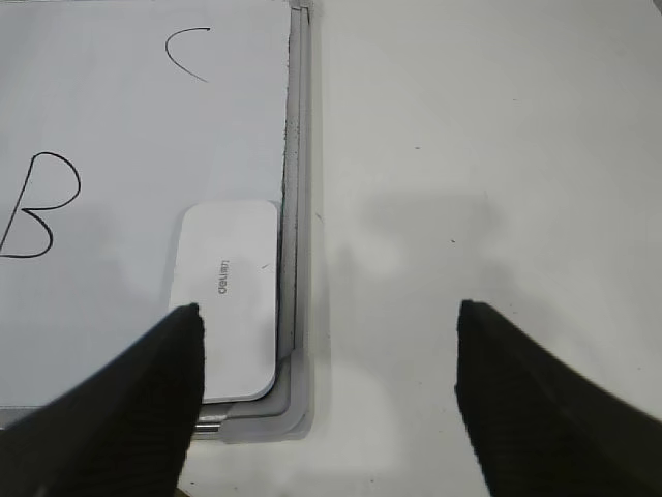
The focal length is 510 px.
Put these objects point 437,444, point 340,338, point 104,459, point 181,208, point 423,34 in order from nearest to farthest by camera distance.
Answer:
point 104,459 → point 437,444 → point 340,338 → point 181,208 → point 423,34

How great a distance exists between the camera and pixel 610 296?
366mm

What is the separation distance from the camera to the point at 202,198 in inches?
15.64

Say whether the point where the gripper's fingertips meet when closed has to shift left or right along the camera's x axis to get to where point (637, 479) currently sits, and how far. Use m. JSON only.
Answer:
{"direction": "right", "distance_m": 0.036}

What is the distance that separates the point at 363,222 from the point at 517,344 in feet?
1.009

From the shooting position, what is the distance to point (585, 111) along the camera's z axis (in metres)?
0.470

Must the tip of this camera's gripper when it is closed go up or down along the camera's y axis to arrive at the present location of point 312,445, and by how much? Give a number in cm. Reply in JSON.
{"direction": "down", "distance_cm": 10.8}

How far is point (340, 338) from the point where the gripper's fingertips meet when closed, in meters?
0.236

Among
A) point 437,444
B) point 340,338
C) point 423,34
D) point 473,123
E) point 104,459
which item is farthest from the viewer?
point 423,34

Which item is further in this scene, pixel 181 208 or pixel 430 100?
pixel 430 100

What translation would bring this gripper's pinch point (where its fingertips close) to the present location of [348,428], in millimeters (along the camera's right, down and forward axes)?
(10, 99, 199)

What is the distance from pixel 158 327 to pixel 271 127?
13.64 inches

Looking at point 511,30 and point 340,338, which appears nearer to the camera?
point 340,338

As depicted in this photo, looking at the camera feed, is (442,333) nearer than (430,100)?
Yes

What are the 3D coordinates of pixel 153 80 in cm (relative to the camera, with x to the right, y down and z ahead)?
(-16.6, -13.8, 47.3)

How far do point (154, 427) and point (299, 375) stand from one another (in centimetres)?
23.5

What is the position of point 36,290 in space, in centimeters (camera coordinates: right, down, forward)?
(-20.4, 4.2, 35.3)

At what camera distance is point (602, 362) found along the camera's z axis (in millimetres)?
339

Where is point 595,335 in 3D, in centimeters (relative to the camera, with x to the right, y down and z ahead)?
(17.9, 7.3, 35.0)

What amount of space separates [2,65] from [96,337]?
0.311m

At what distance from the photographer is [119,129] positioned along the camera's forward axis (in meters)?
0.437

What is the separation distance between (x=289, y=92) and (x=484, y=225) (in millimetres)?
207

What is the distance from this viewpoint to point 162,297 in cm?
35.1

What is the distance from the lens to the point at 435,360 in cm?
34.4

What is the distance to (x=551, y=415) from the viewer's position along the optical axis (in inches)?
2.95

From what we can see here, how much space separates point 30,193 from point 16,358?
5.36 inches

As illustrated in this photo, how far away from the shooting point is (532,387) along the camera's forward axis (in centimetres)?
8.2
